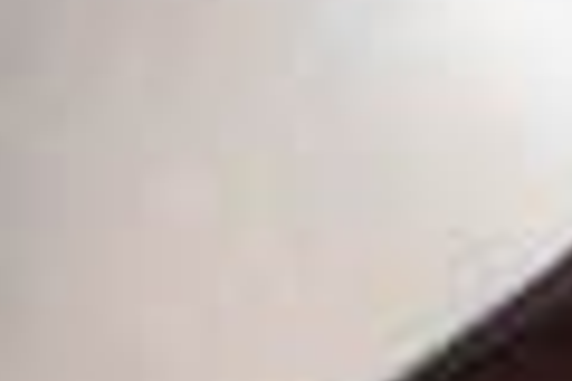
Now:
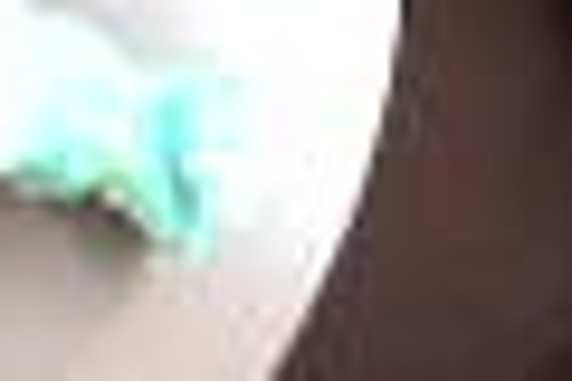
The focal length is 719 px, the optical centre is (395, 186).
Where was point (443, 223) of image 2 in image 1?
out of view
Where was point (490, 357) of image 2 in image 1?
out of view
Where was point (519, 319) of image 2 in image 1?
out of view
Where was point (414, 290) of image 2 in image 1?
out of view
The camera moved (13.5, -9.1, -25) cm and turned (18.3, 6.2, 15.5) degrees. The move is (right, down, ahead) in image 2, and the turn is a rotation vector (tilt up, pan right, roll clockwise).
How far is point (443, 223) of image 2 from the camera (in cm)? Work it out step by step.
Same point in image 1: out of view, so can't triangulate
Depth by eye: about 106.7 cm
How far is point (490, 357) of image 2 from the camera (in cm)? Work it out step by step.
Same point in image 1: out of view, so can't triangulate
Depth by eye: about 108.1 cm
